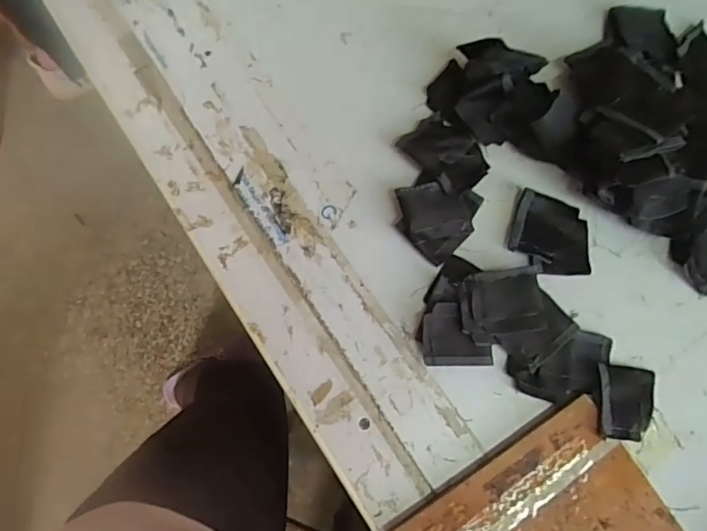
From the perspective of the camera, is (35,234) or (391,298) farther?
(35,234)

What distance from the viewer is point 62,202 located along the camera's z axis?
1.177m

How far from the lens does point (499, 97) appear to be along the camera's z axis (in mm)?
445

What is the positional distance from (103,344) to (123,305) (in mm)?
92

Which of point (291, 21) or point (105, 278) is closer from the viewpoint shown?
point (291, 21)

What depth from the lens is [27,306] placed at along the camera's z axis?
1.126m

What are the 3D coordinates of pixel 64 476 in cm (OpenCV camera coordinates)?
(-59.6, 43.5, 104.5)

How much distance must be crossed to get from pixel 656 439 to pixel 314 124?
1.192 ft

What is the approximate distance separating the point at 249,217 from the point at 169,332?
0.796 meters

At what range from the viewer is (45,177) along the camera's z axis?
118.6cm

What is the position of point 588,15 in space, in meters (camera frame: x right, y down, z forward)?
(0.207, -0.221, 0.492)

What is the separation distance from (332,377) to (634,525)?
0.234m

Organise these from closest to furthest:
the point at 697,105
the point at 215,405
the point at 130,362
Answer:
the point at 697,105 < the point at 215,405 < the point at 130,362

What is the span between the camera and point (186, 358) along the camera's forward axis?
1123mm

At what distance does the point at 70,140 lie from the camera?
1.182 meters

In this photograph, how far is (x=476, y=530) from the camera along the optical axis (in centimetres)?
37.1

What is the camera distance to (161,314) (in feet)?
3.728

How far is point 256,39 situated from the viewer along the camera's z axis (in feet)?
1.515

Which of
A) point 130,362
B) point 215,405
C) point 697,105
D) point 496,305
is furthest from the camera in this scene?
point 130,362

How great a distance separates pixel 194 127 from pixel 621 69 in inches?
13.43

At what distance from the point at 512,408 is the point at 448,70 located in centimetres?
28.1

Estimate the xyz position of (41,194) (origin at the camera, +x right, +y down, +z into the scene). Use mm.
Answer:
(-720, -163, 1184)

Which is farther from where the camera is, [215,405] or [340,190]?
[215,405]
